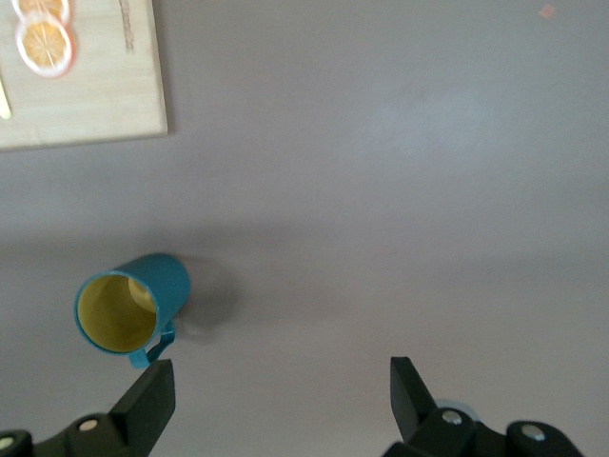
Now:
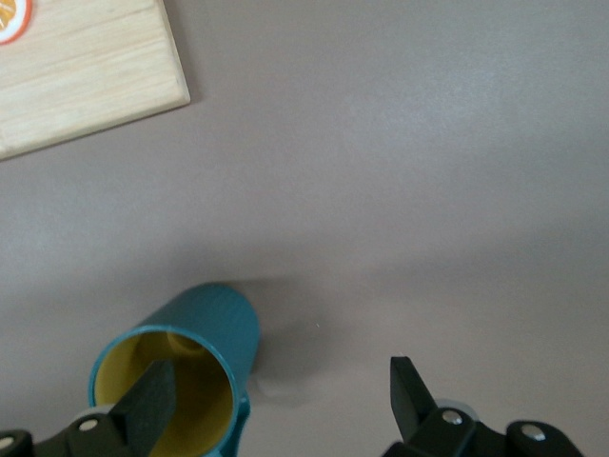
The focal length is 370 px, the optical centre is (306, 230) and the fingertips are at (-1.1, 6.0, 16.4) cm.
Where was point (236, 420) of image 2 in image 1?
[159, 342]
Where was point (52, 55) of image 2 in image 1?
[82, 91]
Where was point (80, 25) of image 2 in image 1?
[103, 75]
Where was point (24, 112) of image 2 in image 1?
[57, 123]
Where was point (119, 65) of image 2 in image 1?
[124, 104]
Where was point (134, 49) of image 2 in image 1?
[136, 96]
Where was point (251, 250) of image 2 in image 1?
[193, 236]
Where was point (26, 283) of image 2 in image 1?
[40, 231]
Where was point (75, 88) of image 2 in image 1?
[93, 113]
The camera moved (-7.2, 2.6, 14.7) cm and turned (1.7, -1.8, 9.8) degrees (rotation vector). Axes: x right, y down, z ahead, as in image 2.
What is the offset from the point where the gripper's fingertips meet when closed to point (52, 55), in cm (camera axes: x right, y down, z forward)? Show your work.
In image 1: (82, 91)
Lens distortion: small
With the camera's turn undone = (82, 91) rotated by (-1.7, 1.8, -9.8) degrees = (81, 144)
Parallax in y = 144 - 55 = 89 px
Pixels from centre = 144 - 230 = -86 px
Depth = (focal length * move down - pixels from centre * move ahead) / parallax = (370 * 2.6 - (-86) * 14.7) / 89 = (962 - (-1264.2)) / 89 = 2226.2 / 89 = 25.0 cm
Right of the camera: about -17.4 cm
Down from the camera: about -11.9 cm
From the fingertips = (right, down, depth) - fingertips = (-17.4, -11.9, 25.0) - (-1.1, 6.0, 16.4) = (-16.3, -17.9, 8.6) cm
Would closing now pinch that exact spot? no
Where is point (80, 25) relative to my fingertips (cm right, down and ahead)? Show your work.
In image 1: (103, 75)
Lens distortion: small
With the camera's turn undone = (103, 75) rotated by (-1.7, 1.8, -9.8) degrees = (98, 125)
Parallax in y = 125 - 25 = 100 px
Pixels from centre = 125 - 230 = -105 px
Depth = (focal length * move down - pixels from centre * move ahead) / parallax = (370 * 2.6 - (-105) * 14.7) / 100 = (962 - (-1543.5)) / 100 = 2505.5 / 100 = 25.1 cm
Right of the camera: about -15.6 cm
Down from the camera: about -14.1 cm
From the fingertips = (right, down, depth) - fingertips = (-15.6, -14.1, 25.1) - (-1.1, 6.0, 16.4) = (-14.5, -20.1, 8.7) cm
Would closing now pinch that exact spot? no
